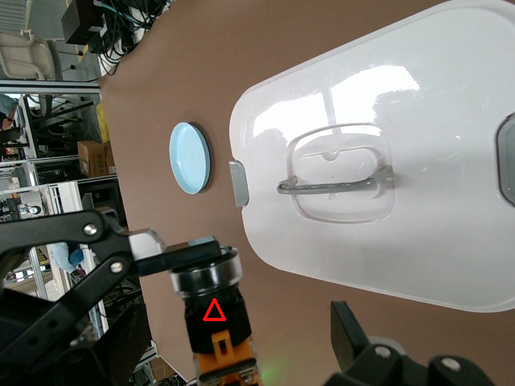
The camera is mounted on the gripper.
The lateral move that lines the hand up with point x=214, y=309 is 11mm to the left.
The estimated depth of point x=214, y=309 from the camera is 151mm.
